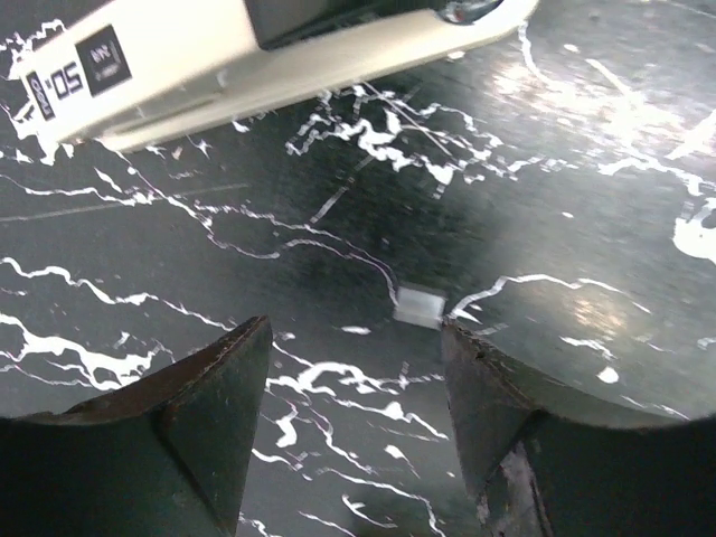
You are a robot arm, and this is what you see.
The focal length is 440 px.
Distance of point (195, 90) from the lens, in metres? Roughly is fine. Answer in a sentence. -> Seen from the camera, point (195, 90) lies at a depth of 0.12 metres.
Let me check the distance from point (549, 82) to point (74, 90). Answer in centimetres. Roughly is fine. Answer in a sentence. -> The estimated distance from point (74, 90) to point (549, 82) is 14 centimetres.
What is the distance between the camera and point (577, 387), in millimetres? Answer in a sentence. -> Measured from the camera, point (577, 387) is 164 millimetres away.
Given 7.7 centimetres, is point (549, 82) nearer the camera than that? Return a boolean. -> false
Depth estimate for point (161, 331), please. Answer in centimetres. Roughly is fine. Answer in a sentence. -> Point (161, 331) has a depth from the camera of 19 centimetres.
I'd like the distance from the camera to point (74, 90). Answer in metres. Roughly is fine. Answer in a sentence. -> In this image, the depth of point (74, 90) is roughly 0.12 metres.
